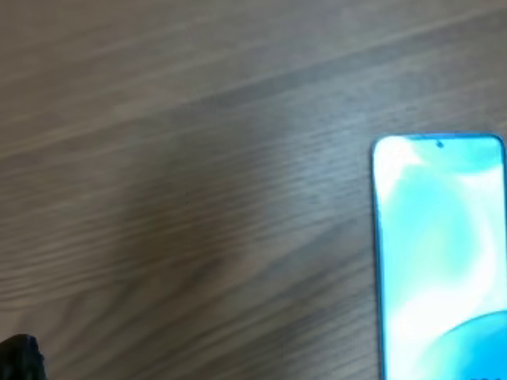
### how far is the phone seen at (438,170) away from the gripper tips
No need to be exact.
21 centimeters

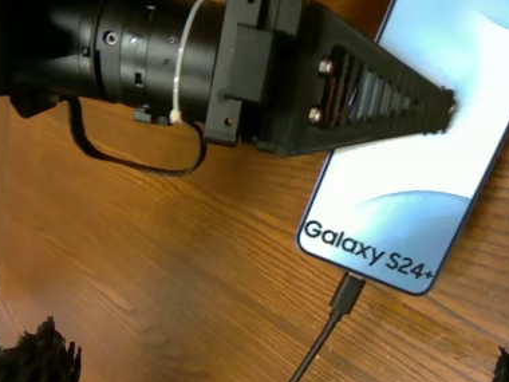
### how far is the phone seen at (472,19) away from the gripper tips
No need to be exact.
18 centimeters

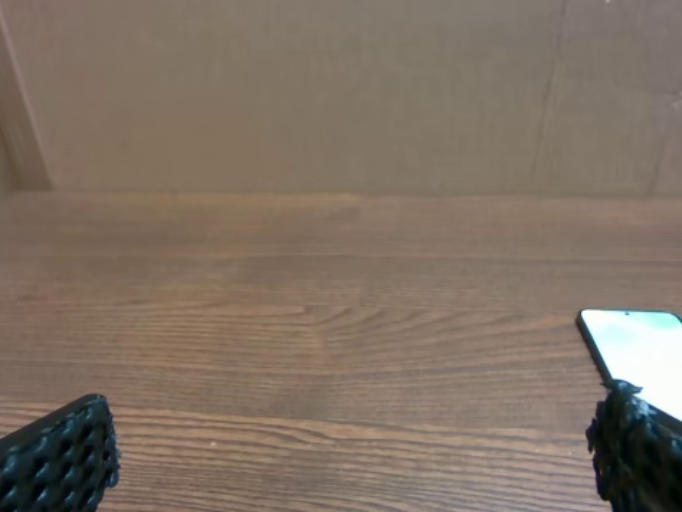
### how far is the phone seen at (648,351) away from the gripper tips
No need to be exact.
32 centimeters

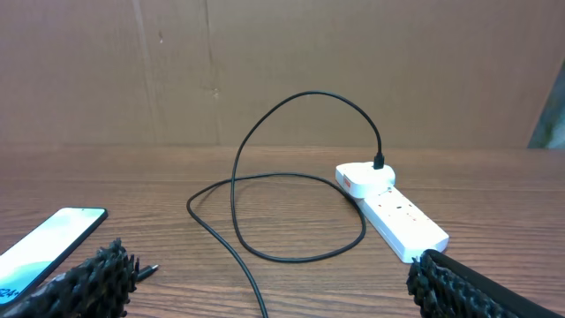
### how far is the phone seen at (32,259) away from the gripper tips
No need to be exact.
38 centimeters

